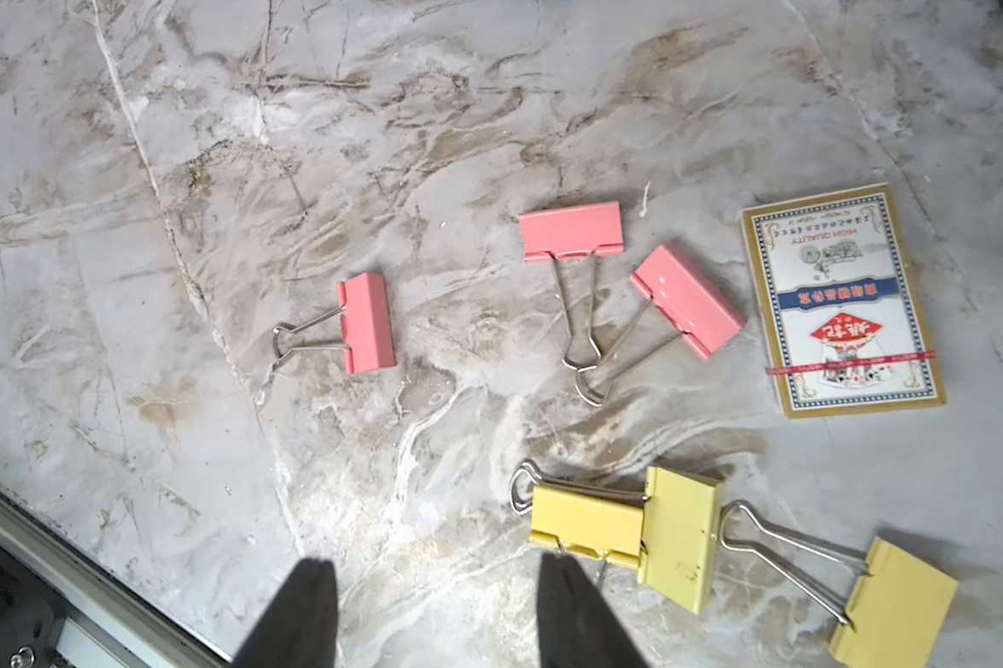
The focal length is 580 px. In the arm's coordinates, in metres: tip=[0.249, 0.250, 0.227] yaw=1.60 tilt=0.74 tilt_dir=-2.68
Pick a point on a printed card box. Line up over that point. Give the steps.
Printed card box: at (842, 301)
Spot straight below the gripper: (591, 450)
Gap right in the image: about 0.109 m
Gap up in the image: about 0.064 m
Image right, in the arm's axes = (cos(yaw), sin(yaw)) = (cos(1.60), sin(1.60)) = (-0.029, 1.000)
Image up, in the arm's axes = (-sin(yaw), cos(yaw)) = (-1.000, -0.029)
Move = gap right * image right + gap up * image up = 0.109 * (-0.029, 1.000) + 0.064 * (-1.000, -0.029) = (-0.067, 0.107) m
Goal = tip + move = (0.249, 0.250) + (-0.067, 0.107) = (0.182, 0.357) m
Distance to move = sqrt((-0.067)^2 + 0.107^2) = 0.126 m
Lined up before the move (within 0.02 m)? 0.126 >= 0.02, so no
